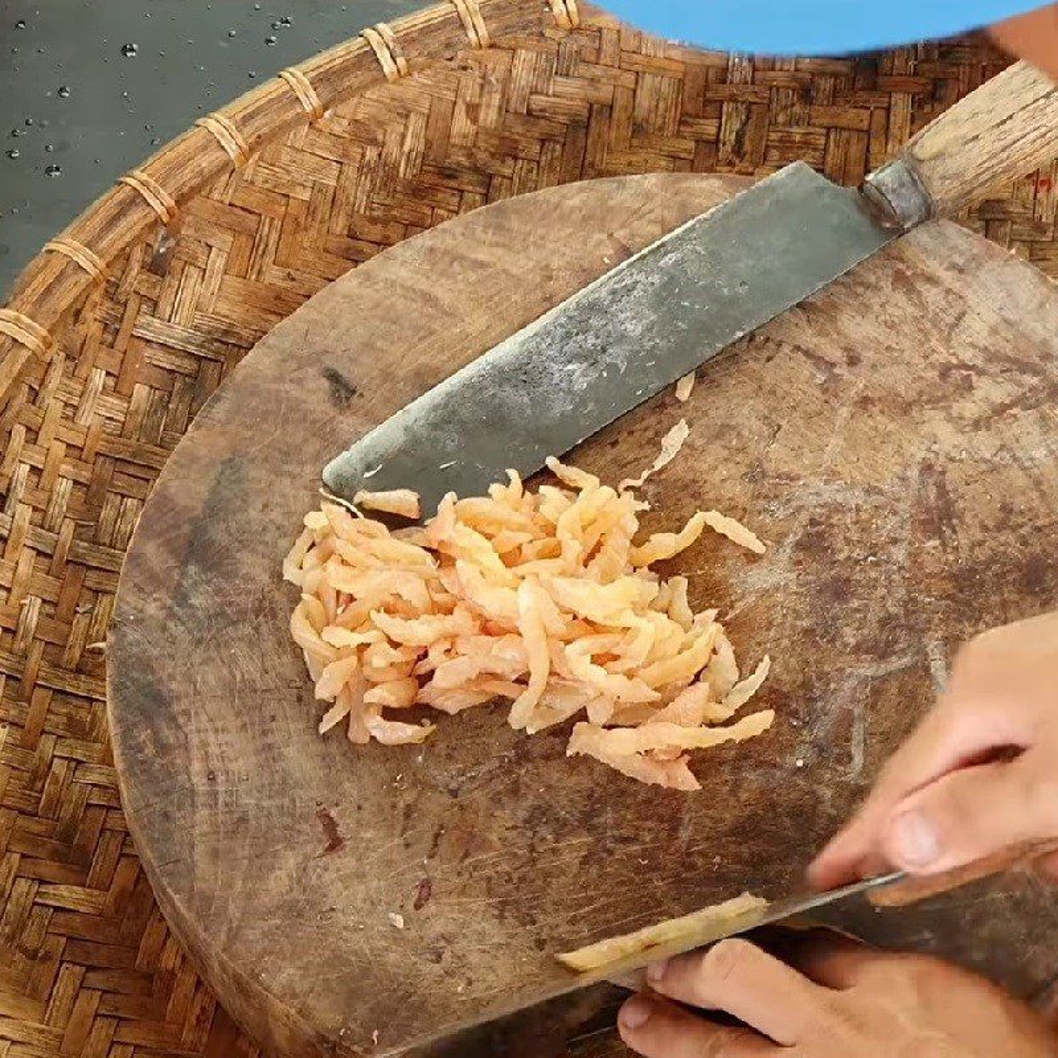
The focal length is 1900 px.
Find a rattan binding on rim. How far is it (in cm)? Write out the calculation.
Location: (78, 255)
Edge pixels: (52, 240), (106, 273)
Size in pixels = sqrt((106 - 52)**2 + (273 - 240)**2) = 63 px
Actual size ~ 2.0 cm
Depth = focal length * actual size / size in pixels = 1900 * 2.0 / 63 = 60.3 cm
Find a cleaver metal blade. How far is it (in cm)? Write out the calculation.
Location: (620, 337)
Edge pixels: (343, 496), (862, 199)
Size in pixels = sqrt((862 - 343)**2 + (496 - 199)**2) = 598 px
Actual size ~ 18.3 cm
Depth = focal length * actual size / size in pixels = 1900 * 18.3 / 598 = 58.1 cm
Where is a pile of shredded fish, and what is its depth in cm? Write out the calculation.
Location: (521, 622)
Edge pixels: (287, 578), (767, 665)
Size in pixels = sqrt((767 - 287)**2 + (665 - 578)**2) = 488 px
Actual size ~ 13.7 cm
Depth = focal length * actual size / size in pixels = 1900 * 13.7 / 488 = 53.3 cm
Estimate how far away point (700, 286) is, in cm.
58.6
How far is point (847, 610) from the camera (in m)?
0.556
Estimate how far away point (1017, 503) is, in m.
0.568
